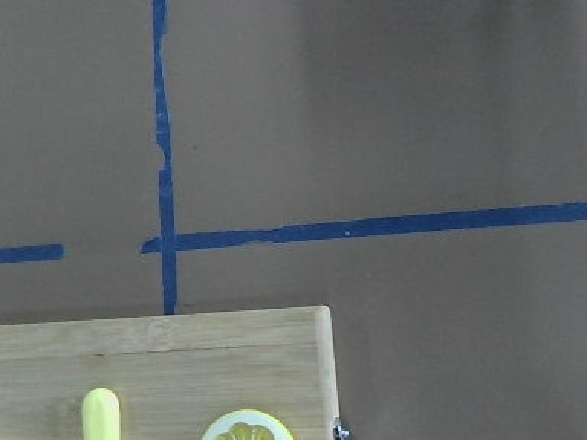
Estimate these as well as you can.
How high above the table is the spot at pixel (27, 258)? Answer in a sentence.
It's 0.0in up.
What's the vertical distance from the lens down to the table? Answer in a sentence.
The camera is at 15.9in.
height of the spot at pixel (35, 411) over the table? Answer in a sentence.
Its height is 0.6in.
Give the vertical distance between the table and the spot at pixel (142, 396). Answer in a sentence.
It's 0.7in up.
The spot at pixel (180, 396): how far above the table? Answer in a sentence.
It's 0.6in up.
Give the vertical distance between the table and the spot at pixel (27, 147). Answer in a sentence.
It's 0.0in up.
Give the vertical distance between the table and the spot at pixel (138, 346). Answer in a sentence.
It's 0.6in up.
